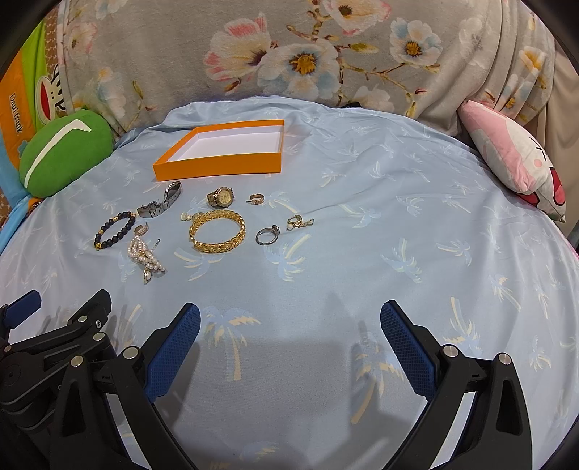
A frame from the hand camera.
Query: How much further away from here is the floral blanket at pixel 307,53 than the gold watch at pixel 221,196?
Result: 6.6 inches
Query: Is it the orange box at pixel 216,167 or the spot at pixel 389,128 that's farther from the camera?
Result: The spot at pixel 389,128
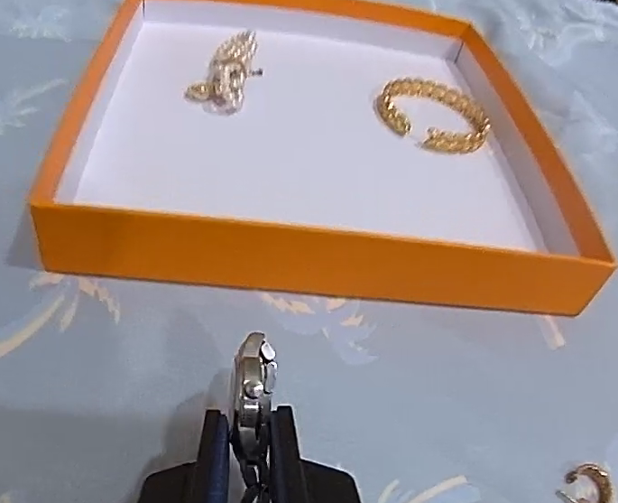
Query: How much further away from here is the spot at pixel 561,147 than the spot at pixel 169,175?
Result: 2.9 inches
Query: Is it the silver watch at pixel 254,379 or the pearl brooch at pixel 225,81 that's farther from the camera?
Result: The pearl brooch
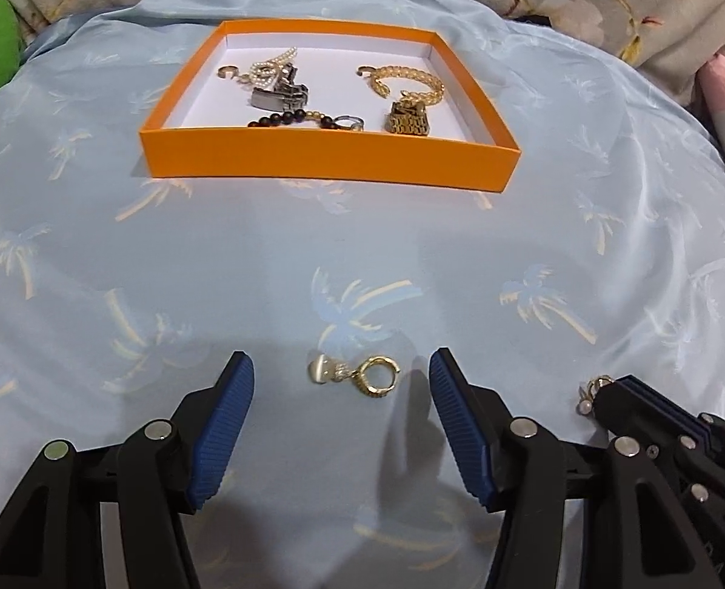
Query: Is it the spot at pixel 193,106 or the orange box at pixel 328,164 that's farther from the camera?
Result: The spot at pixel 193,106
